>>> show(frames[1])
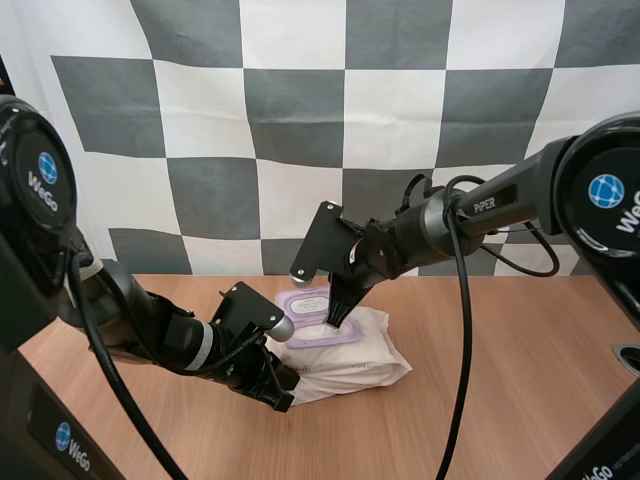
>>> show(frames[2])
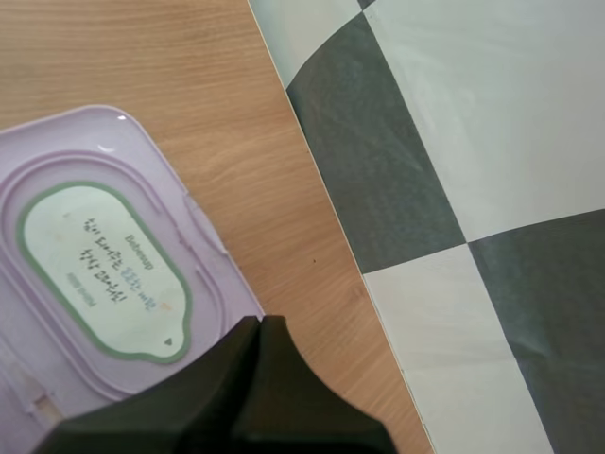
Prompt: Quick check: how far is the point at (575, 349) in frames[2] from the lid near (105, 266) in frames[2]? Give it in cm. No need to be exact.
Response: 24 cm

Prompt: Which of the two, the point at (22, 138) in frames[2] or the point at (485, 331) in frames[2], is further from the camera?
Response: the point at (485, 331) in frames[2]

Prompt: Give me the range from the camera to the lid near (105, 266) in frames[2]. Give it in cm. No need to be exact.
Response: 17 cm

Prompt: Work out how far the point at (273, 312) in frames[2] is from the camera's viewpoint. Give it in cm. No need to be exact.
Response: 22 cm

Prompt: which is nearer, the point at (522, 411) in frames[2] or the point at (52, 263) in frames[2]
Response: the point at (52, 263) in frames[2]

